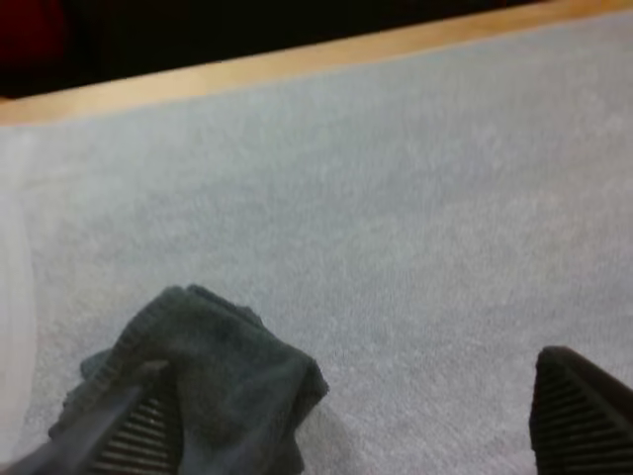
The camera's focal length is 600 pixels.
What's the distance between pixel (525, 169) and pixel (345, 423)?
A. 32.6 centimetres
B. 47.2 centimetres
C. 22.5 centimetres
A. 32.6 centimetres
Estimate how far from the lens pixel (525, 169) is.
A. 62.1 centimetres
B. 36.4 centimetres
A. 62.1 centimetres
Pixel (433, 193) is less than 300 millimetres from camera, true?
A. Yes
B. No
B. No
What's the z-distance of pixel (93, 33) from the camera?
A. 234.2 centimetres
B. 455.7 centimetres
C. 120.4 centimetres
C. 120.4 centimetres
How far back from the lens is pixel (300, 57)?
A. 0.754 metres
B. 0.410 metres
A. 0.754 metres
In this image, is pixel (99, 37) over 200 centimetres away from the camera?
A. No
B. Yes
A. No
